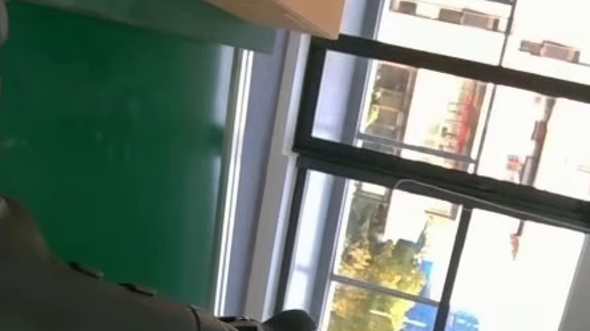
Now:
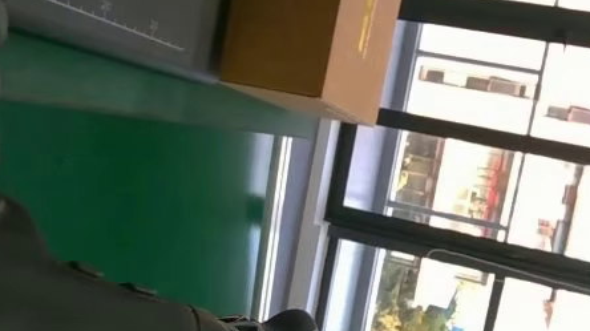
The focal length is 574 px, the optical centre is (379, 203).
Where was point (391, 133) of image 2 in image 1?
[361, 64]
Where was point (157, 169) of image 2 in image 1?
[106, 77]
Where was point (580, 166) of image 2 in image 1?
[550, 101]
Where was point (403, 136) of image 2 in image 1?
[373, 68]
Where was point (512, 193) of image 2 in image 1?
[482, 128]
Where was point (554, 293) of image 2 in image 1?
[521, 224]
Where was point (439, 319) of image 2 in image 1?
[408, 252]
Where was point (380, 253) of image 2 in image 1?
[350, 185]
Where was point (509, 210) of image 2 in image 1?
[479, 146]
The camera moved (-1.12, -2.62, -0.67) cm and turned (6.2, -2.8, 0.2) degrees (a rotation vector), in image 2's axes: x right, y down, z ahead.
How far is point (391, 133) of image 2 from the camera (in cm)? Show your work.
Same point in image 1: (361, 64)
Lens distortion: small
Corrected for the turn = (361, 64) rotated by (-6.2, 2.8, -0.2) degrees = (389, 128)
Shift in y = 128 - 133 = -5 px, too small to triangulate
Estimated depth ≈ 303.6 cm
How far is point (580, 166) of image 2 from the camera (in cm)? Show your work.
Same point in image 1: (550, 101)
Lens distortion: small
Corrected for the turn = (550, 101) rotated by (-6.2, 2.8, -0.2) degrees = (578, 162)
Shift in y = 162 - 166 = -4 px, too small to triangulate
Estimated depth ≈ 283.2 cm
